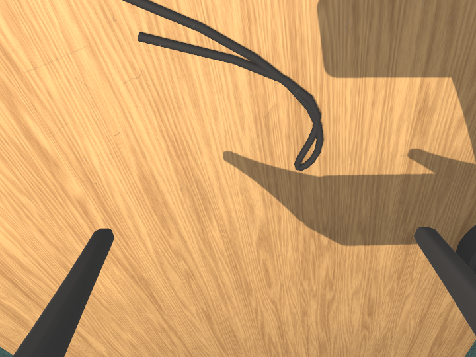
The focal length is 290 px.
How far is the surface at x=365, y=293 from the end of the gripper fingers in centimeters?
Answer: Approx. 26.2 centimeters.
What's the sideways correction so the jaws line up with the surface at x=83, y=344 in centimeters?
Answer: 19.2 centimeters left.
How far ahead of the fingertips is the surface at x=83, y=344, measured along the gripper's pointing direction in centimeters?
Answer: Approx. 10.6 centimeters.
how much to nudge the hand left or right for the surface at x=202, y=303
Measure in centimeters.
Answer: 4.5 centimeters left.
